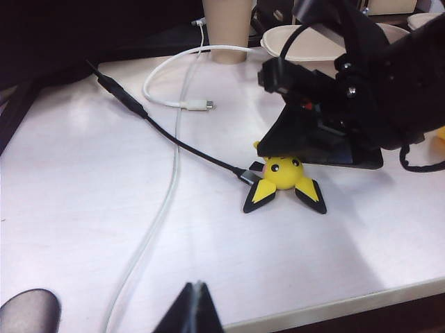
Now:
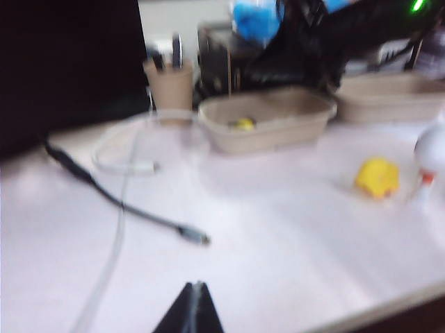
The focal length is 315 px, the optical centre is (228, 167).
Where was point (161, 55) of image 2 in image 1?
out of view
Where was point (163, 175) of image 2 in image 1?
[217, 113]
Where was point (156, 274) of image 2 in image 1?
[215, 216]
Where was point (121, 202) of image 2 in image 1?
[175, 139]
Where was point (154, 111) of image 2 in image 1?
[206, 44]
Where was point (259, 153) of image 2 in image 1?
hidden
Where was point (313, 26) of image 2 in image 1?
out of view
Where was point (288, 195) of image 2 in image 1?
hidden
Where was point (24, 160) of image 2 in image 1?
[75, 89]
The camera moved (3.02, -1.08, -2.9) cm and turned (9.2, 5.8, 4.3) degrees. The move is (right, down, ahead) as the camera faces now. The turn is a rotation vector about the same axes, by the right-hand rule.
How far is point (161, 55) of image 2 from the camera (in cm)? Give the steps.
In image 1: out of view, so can't triangulate
Depth by eye ≈ 43.8 cm
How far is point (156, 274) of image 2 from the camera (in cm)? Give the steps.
In image 1: (215, 216)
Lens distortion: small
Without the rotation = (215, 216) rotated by (-9.2, -5.8, -4.3) degrees = (187, 272)
Parallax in x = 187 − 156 = 31 px
Pixels from centre = 187 − 228 = -41 px
Depth = (focal length × move right − pixels from centre × move ahead) / parallax = (315 × 3.02 − (-41) × (-2.9)) / 31 = (951.3 − 118.9) / 31 = 832.4 / 31 = 26.9 cm
